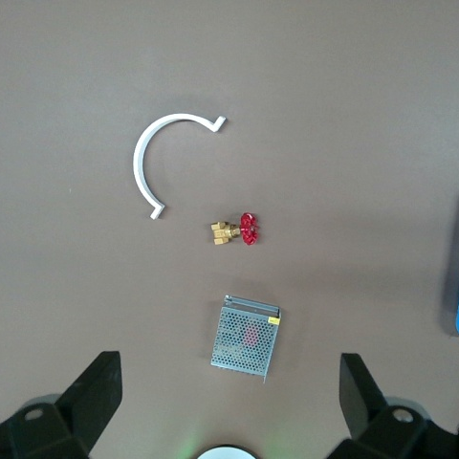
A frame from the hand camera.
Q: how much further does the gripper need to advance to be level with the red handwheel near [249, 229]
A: Something like 0.42 meters.
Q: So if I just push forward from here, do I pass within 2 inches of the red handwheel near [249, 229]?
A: yes
